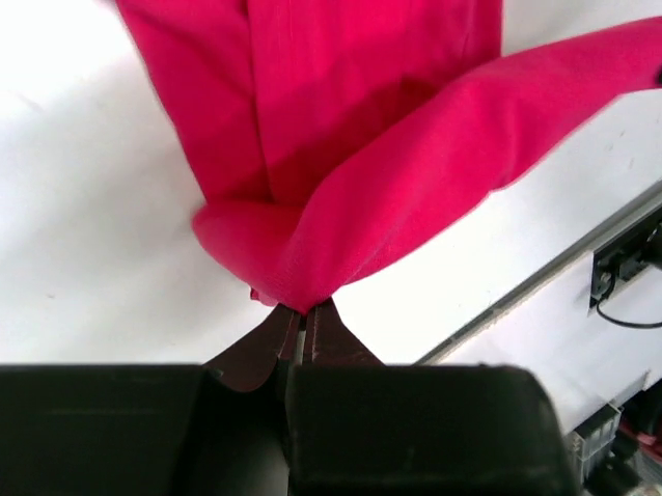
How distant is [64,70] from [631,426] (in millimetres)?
1217

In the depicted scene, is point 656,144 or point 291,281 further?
point 656,144

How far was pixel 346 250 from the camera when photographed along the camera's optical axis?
0.451 ft

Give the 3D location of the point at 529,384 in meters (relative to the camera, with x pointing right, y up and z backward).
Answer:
(0.017, -0.012, -0.035)

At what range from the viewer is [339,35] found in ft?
0.75

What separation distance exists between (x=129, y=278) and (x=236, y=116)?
0.12 metres

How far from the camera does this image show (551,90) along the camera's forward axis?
20.4cm

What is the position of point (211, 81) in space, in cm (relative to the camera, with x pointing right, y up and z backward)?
(-6.3, 8.8, -21.3)

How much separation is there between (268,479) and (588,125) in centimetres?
41.7

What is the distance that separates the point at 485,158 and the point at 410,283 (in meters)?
0.18

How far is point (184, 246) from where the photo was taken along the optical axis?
0.843 feet

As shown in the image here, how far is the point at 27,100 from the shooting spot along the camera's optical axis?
18.6 cm

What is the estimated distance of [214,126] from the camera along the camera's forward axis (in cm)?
22.5

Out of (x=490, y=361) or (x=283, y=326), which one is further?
(x=490, y=361)

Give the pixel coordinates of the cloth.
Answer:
(341, 155)

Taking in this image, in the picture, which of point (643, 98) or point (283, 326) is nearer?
point (283, 326)

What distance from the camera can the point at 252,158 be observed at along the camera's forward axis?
0.797 feet

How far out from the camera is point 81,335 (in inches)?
10.07
